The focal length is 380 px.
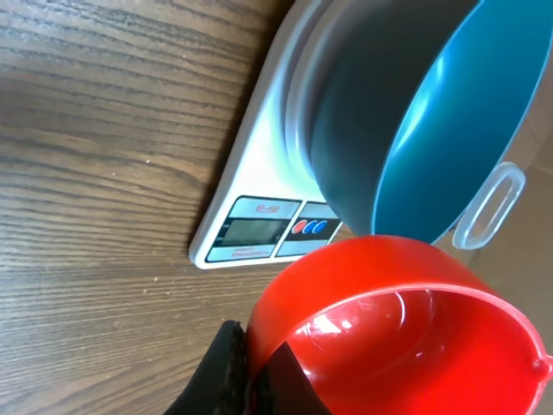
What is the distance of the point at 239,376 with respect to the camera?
74 mm

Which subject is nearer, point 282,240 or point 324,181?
point 324,181

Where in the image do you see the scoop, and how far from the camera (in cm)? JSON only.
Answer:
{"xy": [403, 334], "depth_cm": 11.2}

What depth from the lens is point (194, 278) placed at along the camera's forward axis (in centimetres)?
27.4

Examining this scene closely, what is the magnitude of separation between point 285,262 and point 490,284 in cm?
77.8

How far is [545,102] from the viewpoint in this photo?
70.3 centimetres

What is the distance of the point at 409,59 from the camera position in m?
0.161

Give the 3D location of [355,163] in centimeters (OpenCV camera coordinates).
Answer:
(3.7, -2.1, 18.1)

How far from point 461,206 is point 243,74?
0.601 ft

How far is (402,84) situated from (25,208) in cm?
17.9

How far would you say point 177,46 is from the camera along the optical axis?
18.4 centimetres

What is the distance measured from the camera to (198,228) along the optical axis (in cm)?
24.4

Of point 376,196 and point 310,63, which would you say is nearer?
point 376,196

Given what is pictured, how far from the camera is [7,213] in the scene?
16.5cm

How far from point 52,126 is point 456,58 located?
25.3 cm

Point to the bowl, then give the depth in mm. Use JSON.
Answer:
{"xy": [462, 115], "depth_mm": 277}

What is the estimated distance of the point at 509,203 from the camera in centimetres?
55.4

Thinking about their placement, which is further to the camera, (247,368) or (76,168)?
(76,168)

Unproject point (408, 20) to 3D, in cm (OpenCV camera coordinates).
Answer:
(5.9, -8.4, 17.0)
